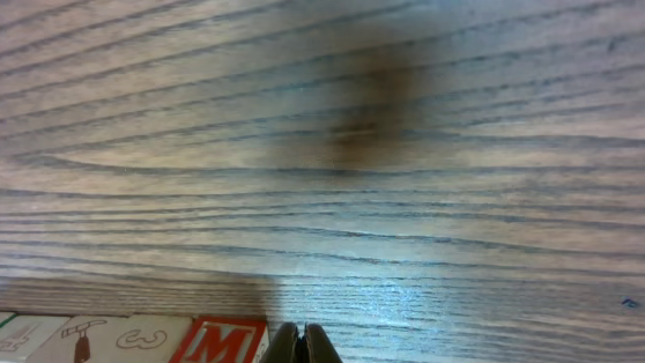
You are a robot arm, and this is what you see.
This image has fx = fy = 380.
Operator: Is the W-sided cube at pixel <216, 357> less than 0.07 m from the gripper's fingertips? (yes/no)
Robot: yes
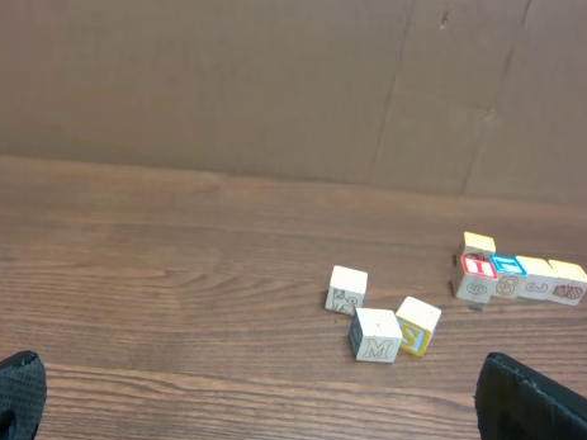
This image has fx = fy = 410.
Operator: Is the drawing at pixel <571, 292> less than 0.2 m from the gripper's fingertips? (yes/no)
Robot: no
